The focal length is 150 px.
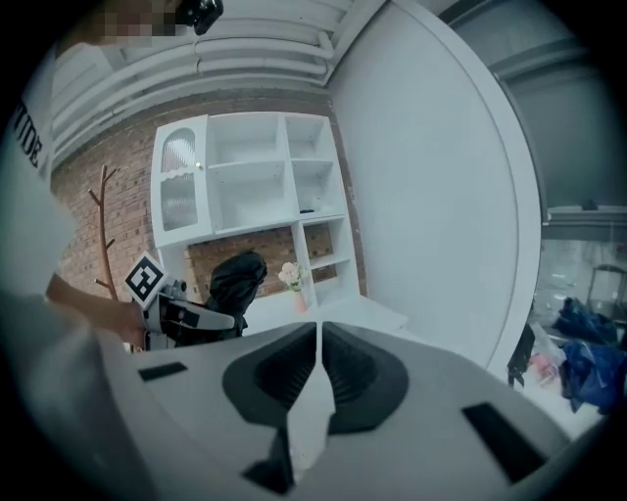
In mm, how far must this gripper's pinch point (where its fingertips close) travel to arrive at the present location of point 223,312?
181

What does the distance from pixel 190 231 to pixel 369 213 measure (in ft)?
3.745

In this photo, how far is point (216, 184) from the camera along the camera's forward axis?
27.58 inches

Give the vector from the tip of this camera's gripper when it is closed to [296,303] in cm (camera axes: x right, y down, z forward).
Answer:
(-11.2, 24.9, 70.2)

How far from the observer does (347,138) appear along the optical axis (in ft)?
3.590

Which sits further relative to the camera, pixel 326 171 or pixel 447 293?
pixel 326 171

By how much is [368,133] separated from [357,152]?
18.3 cm

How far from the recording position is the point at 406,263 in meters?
0.881

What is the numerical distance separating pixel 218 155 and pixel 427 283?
153.4 centimetres

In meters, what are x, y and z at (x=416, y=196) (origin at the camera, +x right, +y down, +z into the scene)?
(0.556, -0.306, 0.710)

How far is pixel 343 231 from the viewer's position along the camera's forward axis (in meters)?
0.879

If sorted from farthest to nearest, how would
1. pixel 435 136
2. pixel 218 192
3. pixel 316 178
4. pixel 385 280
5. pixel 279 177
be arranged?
pixel 385 280 > pixel 316 178 > pixel 279 177 > pixel 218 192 > pixel 435 136

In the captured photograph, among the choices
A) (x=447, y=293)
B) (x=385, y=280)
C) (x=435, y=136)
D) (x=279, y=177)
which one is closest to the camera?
(x=435, y=136)

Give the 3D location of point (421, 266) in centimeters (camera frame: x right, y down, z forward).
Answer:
(62.3, 9.5, 77.6)

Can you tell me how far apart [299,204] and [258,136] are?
1.824 feet

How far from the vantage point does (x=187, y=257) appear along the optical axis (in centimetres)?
78.5

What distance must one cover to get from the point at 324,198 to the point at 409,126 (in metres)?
0.687

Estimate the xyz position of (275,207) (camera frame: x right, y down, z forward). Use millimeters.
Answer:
(-267, -276, 912)

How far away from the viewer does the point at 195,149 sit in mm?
506

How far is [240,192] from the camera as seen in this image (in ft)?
2.718

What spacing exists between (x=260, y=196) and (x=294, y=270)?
1.751 feet

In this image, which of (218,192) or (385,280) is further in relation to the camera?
(385,280)

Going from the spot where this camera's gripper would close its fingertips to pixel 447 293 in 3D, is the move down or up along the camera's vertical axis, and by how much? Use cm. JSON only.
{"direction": "down", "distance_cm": 17.8}

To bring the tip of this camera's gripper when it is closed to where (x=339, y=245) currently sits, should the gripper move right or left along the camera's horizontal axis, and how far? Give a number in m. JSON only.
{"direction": "right", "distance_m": 0.152}

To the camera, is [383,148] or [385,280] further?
[385,280]

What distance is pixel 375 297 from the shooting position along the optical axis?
123.3 cm

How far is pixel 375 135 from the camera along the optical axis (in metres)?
0.831
